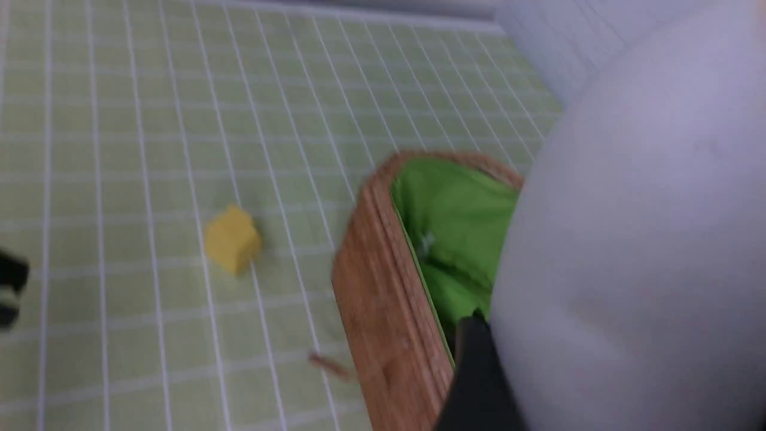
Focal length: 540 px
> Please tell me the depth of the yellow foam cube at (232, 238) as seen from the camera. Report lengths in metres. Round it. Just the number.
0.49
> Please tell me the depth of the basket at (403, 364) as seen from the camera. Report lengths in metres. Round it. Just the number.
0.38
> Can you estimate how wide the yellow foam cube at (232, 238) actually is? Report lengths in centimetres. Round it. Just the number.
6
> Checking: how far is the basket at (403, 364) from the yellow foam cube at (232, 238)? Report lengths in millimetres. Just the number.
210
